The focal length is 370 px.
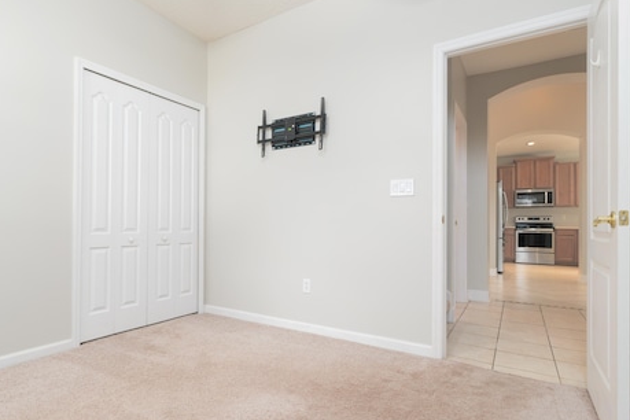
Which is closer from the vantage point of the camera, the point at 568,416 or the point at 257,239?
the point at 568,416

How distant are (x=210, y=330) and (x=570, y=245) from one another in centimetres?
836

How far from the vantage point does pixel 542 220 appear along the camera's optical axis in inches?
351

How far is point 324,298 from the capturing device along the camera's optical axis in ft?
9.78

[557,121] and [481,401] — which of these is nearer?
[481,401]

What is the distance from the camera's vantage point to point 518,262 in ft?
29.8

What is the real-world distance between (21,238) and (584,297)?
5.98 meters

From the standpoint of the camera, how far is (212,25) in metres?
3.41

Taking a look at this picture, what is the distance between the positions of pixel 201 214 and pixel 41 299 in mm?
1599

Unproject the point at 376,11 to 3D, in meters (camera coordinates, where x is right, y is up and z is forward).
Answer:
(0.44, 1.48, 2.88)

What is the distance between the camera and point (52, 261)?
7.64ft

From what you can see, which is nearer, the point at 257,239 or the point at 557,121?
the point at 257,239

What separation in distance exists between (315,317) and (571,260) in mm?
7729

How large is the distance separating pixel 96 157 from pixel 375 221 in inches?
85.1

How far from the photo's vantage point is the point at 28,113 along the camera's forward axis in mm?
2229

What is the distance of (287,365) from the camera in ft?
7.52

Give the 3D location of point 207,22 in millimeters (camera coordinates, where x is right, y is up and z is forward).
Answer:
(-1008, 1729, 3361)

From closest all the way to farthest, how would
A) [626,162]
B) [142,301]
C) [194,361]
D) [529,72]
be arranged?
[626,162] → [194,361] → [142,301] → [529,72]

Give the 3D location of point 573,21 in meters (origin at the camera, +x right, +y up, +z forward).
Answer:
(1.42, 1.06, 2.31)

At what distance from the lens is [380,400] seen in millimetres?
1891

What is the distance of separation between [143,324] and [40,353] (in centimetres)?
83

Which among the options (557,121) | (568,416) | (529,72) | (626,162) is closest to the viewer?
(626,162)

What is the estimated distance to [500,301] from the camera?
472 cm
